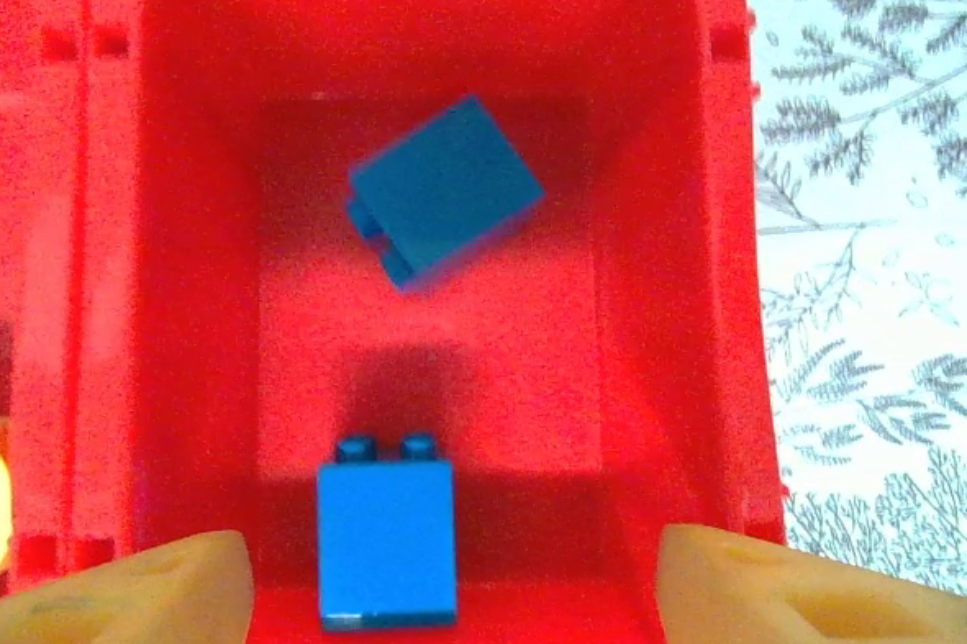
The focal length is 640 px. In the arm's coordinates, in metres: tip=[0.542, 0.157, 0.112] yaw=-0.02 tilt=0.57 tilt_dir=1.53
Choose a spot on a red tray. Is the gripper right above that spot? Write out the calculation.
Red tray: at (153, 99)
Going straight down, the gripper lands at: (449, 500)
Error right in the picture ≈ -0.055 m
Error up in the picture ≈ 0.079 m
Picture right, in the arm's axes = (cos(yaw), sin(yaw)) = (cos(-0.02), sin(-0.02)) = (1.000, -0.020)
Picture up, in the arm's axes = (-sin(yaw), cos(yaw)) = (0.020, 1.000)
Move = error right * picture right + error up * picture up = -0.055 * (1.000, -0.020) + 0.079 * (0.020, 1.000) = (-0.053, 0.080) m
New position = tip + move = (0.542, 0.157) + (-0.053, 0.080) = (0.489, 0.237) m
Distance to move = sqrt((-0.053)^2 + 0.080^2) = 0.096 m
Lined up (within 0.02 m)? 0.096 >= 0.02, so no
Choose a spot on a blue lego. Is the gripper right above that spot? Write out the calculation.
Blue lego: at (385, 512)
Going straight down, the gripper lands at: (449, 500)
Error right in the picture ≈ -0.015 m
Error up in the picture ≈ -0.002 m
Picture right, in the arm's axes = (cos(yaw), sin(yaw)) = (cos(-0.02), sin(-0.02)) = (1.000, -0.020)
Picture up, in the arm's axes = (-sin(yaw), cos(yaw)) = (0.020, 1.000)
Move = error right * picture right + error up * picture up = -0.015 * (1.000, -0.020) + (-0.002) * (0.020, 1.000) = (-0.015, -0.002) m
New position = tip + move = (0.542, 0.157) + (-0.015, -0.002) = (0.527, 0.155) m
Distance to move = sqrt((-0.015)^2 + (-0.002)^2) = 0.015 m
Lined up (within 0.02 m)? 0.015 < 0.02, so yes
